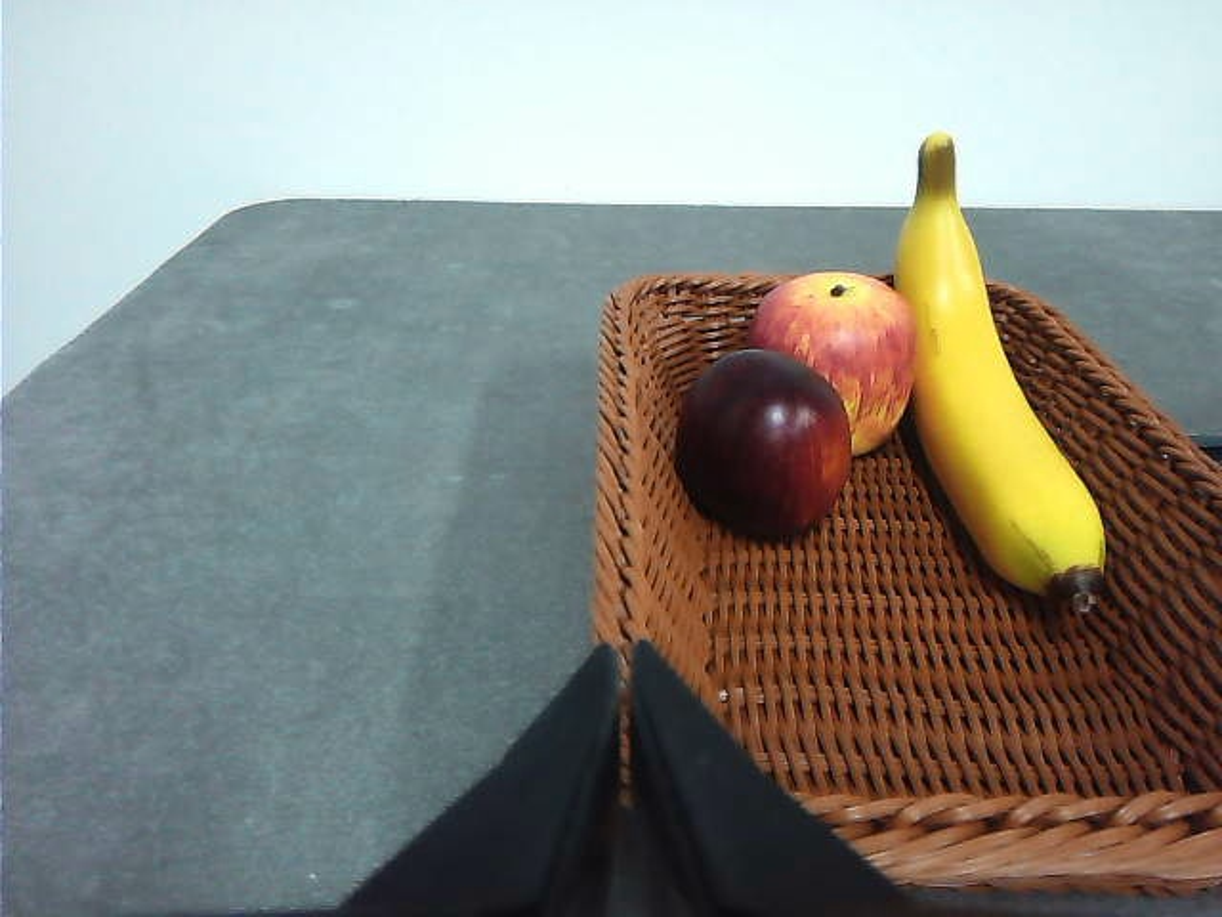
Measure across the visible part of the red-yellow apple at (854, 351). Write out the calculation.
Actual size ≈ 7.0 cm
Opposite edges: (788, 281), (905, 405)
Apparent size = √((905 - 788)² + (405 - 281)²) = 170 px
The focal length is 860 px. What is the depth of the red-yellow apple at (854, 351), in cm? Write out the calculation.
Depth = focal length · actual size / apparent size = 860 · 7.0 / 170 = 35.4 cm
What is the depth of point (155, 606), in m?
0.30
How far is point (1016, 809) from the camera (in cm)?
17.2
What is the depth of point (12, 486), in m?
0.36
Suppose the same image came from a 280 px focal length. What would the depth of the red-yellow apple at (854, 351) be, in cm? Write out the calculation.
Depth = focal length · actual size / apparent size = 280 · 7.0 / 170 = 11.5 cm
